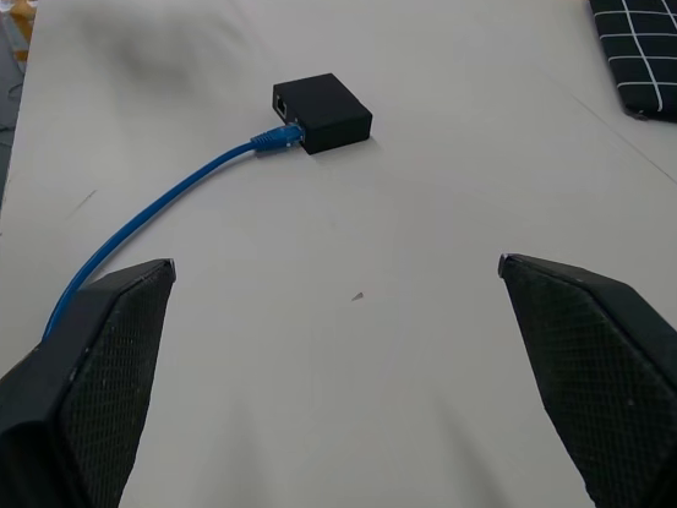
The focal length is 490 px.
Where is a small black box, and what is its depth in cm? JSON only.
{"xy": [316, 103], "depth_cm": 29.8}
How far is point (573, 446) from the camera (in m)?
0.078
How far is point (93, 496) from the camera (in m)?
0.063
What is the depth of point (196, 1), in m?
0.422
